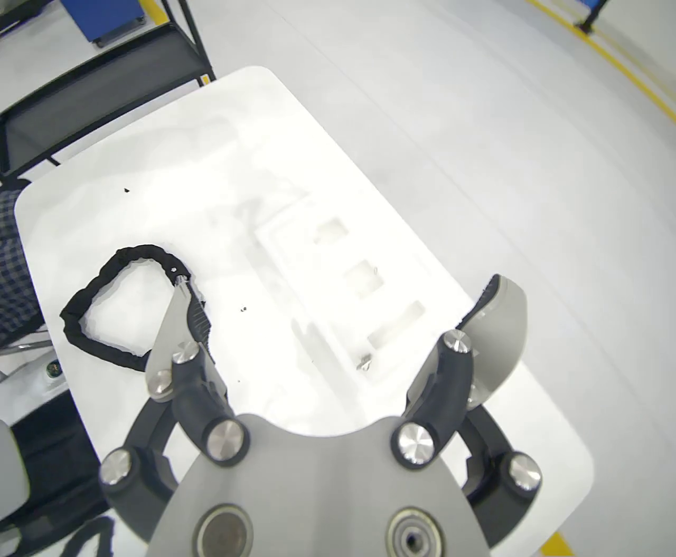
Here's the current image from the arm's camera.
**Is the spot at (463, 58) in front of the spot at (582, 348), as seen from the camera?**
no

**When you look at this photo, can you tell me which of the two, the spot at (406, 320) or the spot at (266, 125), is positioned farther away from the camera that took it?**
the spot at (266, 125)

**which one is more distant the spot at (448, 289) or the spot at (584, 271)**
the spot at (584, 271)

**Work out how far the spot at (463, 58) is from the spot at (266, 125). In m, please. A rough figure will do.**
1.64m

